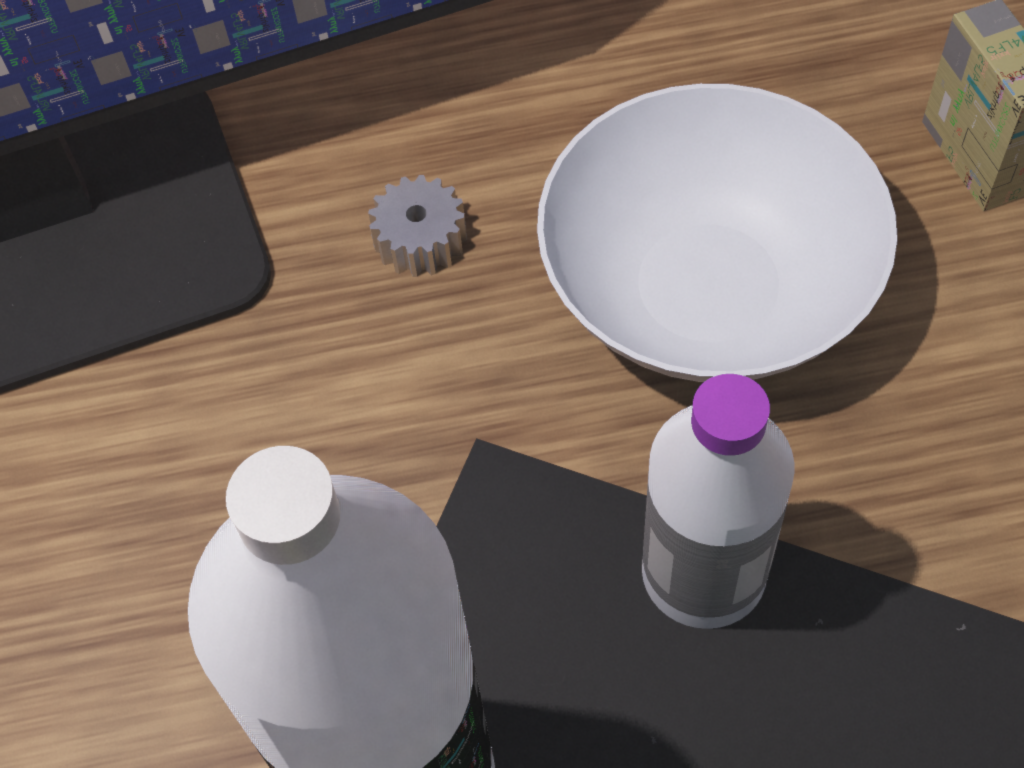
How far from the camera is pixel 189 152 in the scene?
87.4cm

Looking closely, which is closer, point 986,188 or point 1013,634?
point 1013,634

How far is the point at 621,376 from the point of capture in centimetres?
80.0

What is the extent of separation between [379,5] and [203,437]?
0.242m

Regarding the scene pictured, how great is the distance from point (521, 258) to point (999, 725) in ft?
1.128

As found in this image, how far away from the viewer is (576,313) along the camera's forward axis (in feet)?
2.462

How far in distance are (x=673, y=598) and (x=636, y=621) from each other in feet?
0.101

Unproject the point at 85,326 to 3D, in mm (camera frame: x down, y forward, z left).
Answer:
(-31, 819, 229)

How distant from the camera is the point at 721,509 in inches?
24.51

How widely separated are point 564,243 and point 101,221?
263 mm

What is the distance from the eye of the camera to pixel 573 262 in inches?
31.57

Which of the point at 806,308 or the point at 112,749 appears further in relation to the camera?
the point at 806,308

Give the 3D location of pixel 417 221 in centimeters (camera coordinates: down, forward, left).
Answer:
(-9.0, 84.6, 5.2)

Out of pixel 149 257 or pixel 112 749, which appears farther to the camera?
pixel 149 257

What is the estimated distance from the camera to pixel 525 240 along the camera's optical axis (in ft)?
2.773

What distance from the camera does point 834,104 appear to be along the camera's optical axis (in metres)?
0.882

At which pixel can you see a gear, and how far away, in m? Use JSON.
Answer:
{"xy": [418, 225], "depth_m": 0.826}

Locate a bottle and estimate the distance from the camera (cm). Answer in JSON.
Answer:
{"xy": [336, 623], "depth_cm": 45.5}

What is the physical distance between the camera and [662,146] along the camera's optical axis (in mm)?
833
